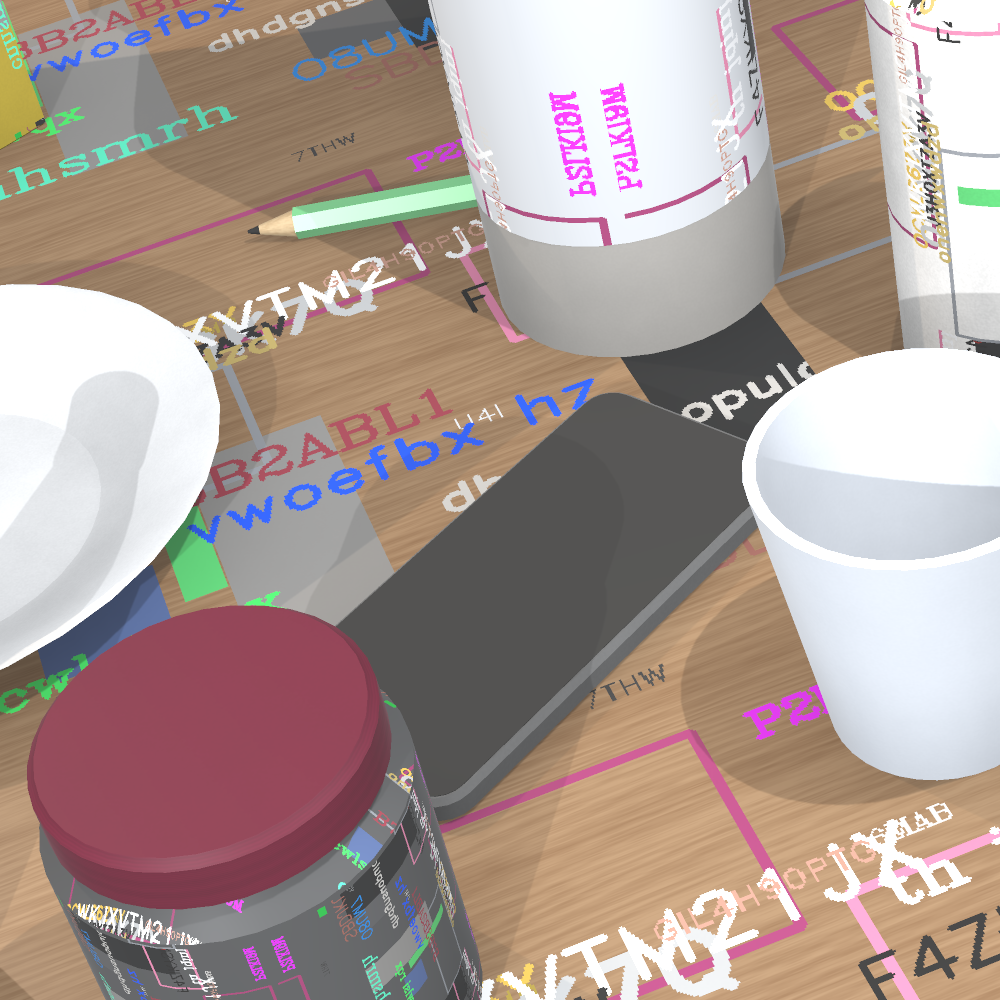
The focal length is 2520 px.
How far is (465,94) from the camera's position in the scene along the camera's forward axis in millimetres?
698

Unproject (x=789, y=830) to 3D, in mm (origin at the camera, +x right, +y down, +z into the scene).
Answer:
(67, 77, 586)

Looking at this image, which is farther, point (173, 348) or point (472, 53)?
point (173, 348)

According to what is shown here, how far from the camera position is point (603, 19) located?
66.0 cm

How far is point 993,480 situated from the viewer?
1.942ft

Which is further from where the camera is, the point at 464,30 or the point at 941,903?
the point at 464,30

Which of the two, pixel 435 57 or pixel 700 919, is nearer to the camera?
pixel 700 919

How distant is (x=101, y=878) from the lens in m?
0.491

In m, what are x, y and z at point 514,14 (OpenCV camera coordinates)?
(0.004, -0.128, 0.663)

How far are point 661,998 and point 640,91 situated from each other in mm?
250

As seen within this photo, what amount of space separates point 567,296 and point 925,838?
0.215 m

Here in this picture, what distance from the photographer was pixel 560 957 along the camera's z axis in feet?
1.873

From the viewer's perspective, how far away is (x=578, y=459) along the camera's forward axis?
2.260 ft

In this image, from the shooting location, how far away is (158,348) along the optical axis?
0.747 m

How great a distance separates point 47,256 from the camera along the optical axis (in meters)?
0.834

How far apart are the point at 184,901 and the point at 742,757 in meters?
0.169

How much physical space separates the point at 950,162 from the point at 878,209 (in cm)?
13.4
